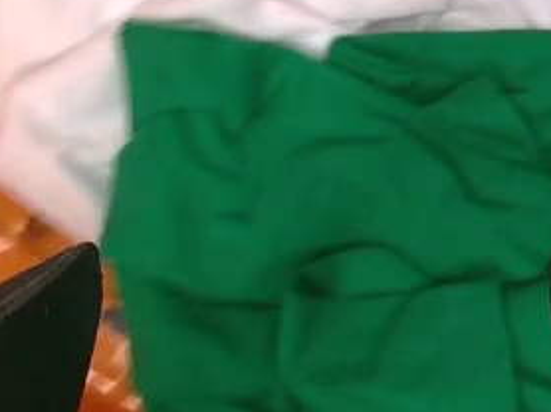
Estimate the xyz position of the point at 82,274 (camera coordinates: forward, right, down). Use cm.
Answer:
(14.1, -3.4, 1.2)

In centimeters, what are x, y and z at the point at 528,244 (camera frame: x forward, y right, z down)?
(23.9, 7.9, 1.2)

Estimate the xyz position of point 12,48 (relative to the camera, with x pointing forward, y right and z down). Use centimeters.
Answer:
(28.0, -9.2, -5.6)

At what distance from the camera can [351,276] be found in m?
0.257

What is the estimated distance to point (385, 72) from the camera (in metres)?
0.255

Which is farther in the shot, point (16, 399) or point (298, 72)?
point (298, 72)

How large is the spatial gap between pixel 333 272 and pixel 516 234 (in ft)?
0.198

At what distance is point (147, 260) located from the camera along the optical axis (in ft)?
0.889

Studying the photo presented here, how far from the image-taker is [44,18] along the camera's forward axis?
274 mm

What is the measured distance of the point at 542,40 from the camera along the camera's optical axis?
0.829ft

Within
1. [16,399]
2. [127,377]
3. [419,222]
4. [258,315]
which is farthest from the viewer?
[127,377]

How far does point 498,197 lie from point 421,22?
0.217 ft

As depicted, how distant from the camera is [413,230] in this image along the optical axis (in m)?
0.250

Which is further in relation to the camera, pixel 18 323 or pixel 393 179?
pixel 393 179

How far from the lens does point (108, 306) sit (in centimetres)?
29.3

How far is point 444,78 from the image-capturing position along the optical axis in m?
0.258

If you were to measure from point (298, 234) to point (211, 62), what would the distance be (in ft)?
0.209

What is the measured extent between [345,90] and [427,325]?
0.080 metres

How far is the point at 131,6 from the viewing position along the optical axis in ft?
0.873

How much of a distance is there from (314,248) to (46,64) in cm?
11.4

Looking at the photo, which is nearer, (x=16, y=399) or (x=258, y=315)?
(x=16, y=399)

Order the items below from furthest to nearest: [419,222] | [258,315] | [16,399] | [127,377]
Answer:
[127,377], [258,315], [419,222], [16,399]

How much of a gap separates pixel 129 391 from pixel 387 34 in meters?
0.163
